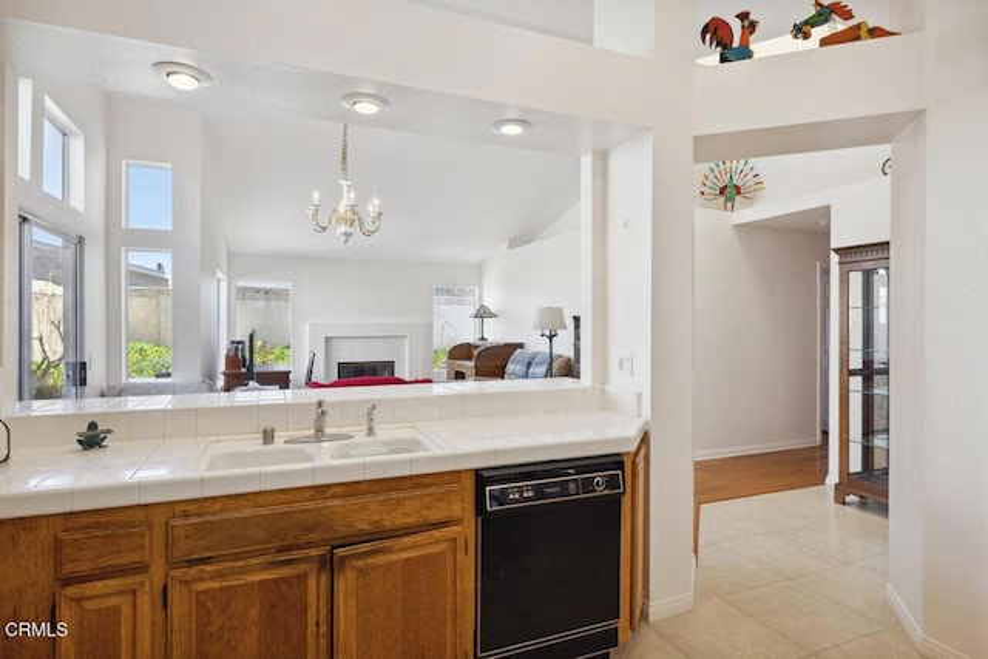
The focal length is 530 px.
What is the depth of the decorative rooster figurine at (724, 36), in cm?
260.0
